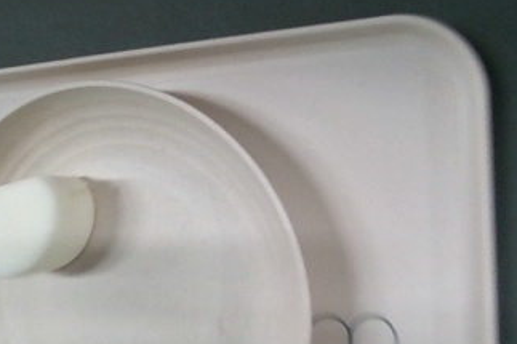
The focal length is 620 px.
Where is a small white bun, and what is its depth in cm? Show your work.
Location: (31, 224)
Opposite edges: (16, 181), (30, 273)
Span in pixels = sqrt((30 - 16)^2 + (273 - 181)^2) = 93 px
Physical span ≈ 4.0 cm
Depth = focal length * physical span / span in pixels = 620 * 4.0 / 93 = 26.7 cm
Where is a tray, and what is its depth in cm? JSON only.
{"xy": [360, 116], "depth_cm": 25.3}
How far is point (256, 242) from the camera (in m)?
0.27
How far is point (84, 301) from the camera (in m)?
0.30
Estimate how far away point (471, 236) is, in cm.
23.9
